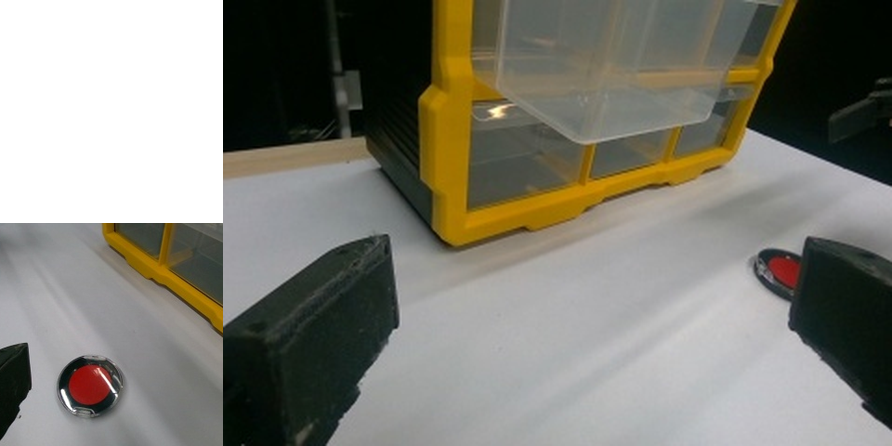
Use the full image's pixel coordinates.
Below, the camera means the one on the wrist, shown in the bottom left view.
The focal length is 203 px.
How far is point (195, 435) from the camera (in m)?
0.17
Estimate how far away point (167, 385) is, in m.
0.20
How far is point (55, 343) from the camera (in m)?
0.23
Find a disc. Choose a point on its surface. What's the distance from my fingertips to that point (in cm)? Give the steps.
Where the fingertips would meet: pixel (124, 346), depth ≈ 11.2 cm
Disc: pixel (91, 385), depth ≈ 19.1 cm
Forward = object depth − fingertip depth = 19.1 − 11.2 = 7.9 cm
Right of the fingertips ≈ -2.5 cm
Down from the fingertips ≈ 4.1 cm
Straight-line distance = √(forward² + right² + down²) = √(7.9² + (-2.5)² + 4.1²) = 9.2 cm
